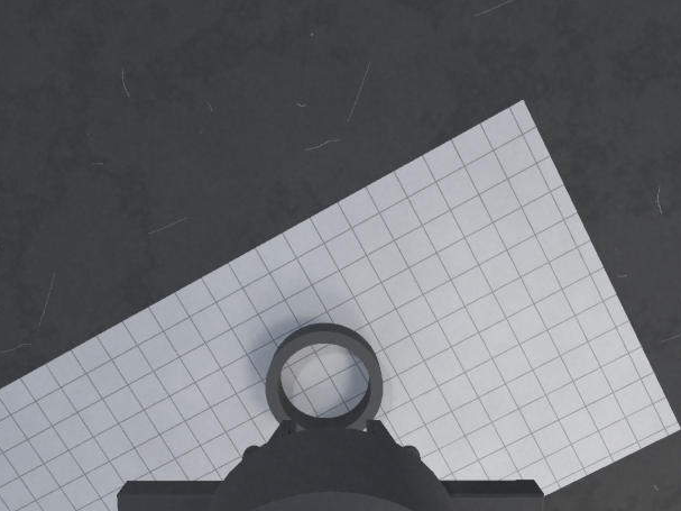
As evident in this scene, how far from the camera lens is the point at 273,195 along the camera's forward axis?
37.1cm

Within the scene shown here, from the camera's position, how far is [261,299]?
1.256ft

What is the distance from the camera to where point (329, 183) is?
370 millimetres

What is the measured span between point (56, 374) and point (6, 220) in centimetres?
13.6

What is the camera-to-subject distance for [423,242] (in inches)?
14.84

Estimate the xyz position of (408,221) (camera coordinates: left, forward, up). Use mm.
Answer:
(-56, 374, 28)

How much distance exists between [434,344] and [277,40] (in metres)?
0.28

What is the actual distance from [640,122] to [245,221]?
1.078 ft

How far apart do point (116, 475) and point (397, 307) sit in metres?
0.29

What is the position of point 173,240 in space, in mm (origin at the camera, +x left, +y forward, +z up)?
(139, 375, 12)

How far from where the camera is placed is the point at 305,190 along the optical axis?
14.58 inches

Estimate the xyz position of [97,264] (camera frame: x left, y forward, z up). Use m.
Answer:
(0.204, 0.378, -0.007)

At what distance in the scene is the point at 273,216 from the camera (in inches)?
14.69

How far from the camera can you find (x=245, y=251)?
0.38 metres

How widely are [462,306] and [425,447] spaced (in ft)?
0.43

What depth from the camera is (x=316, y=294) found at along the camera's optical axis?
38.3cm

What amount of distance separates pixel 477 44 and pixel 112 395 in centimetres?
42.1

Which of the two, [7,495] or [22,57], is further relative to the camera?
[7,495]

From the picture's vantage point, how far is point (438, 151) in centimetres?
36.7

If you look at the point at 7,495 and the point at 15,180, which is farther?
the point at 7,495
